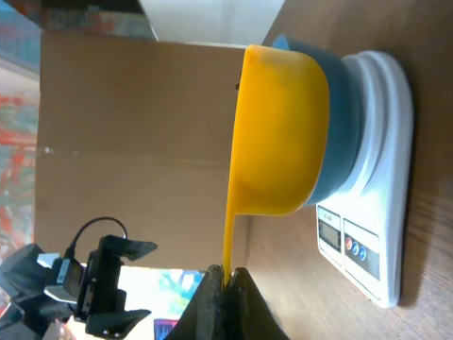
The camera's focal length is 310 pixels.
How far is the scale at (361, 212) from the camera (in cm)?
28.6
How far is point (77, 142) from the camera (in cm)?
107.1
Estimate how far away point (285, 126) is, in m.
0.10
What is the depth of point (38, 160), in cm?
106.7
